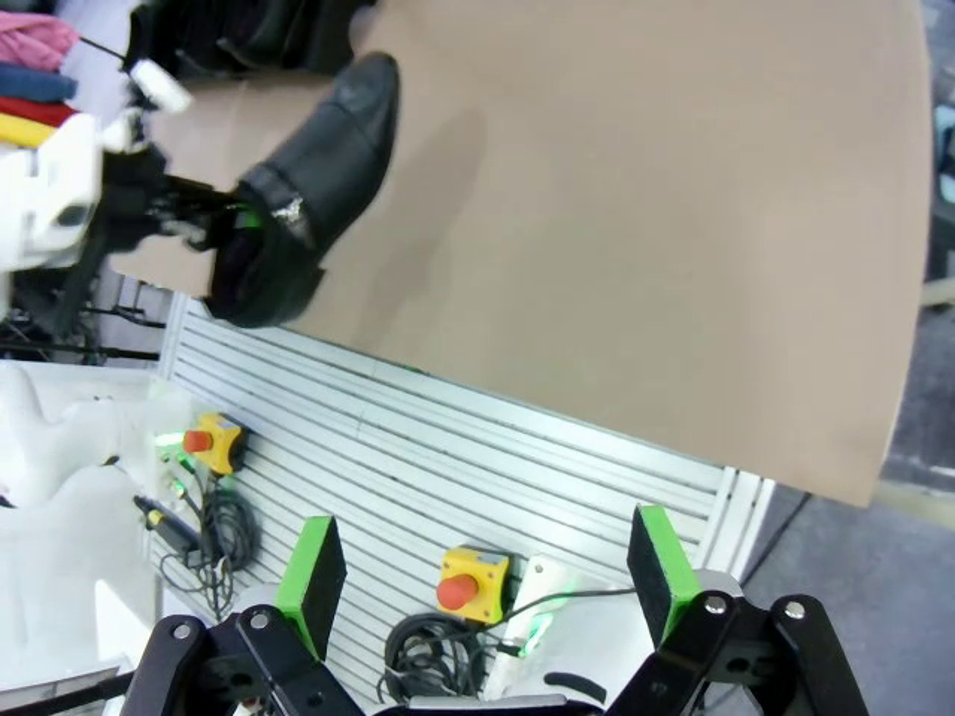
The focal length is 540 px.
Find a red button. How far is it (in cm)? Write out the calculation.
Position in the image: (455, 589)
Edge pixels: (437, 592), (476, 592)
Apparent size = 476 - 437 = 39 px
Real size ≈ 4.4 cm
Depth = focal length × real size / apparent size = 540 × 4.4 / 39 = 60.9 cm
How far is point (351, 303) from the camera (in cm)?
59.5
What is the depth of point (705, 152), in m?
0.44
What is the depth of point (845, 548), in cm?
105.0
